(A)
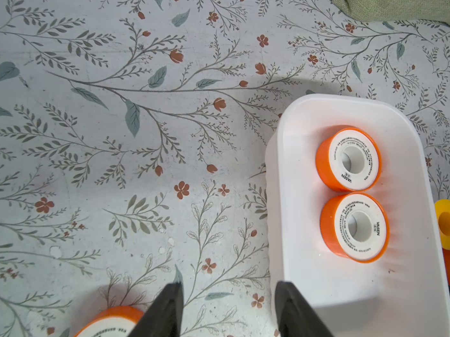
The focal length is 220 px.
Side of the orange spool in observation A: left.
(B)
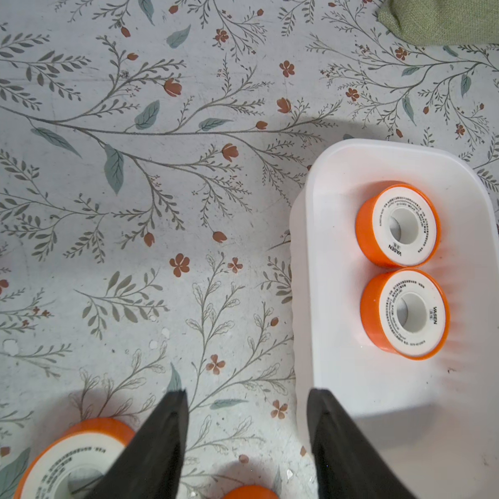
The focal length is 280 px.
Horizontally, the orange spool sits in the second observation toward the right.
